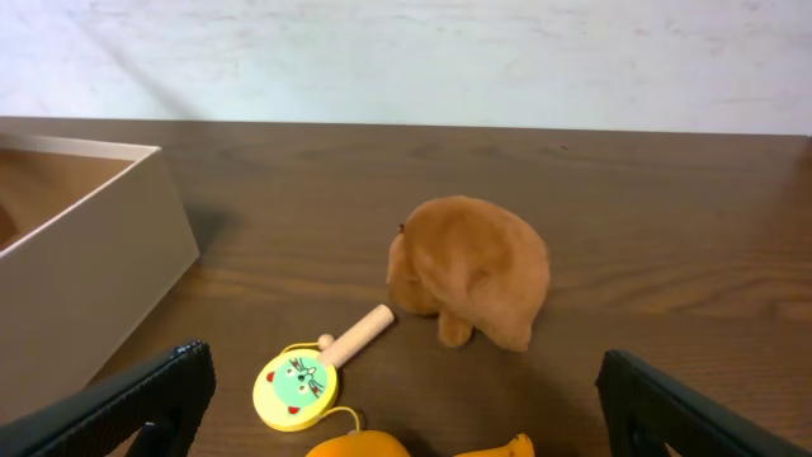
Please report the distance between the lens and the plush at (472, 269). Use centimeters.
24.5 centimeters
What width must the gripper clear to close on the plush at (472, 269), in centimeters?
10.5 centimeters
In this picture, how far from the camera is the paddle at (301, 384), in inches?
9.5 inches
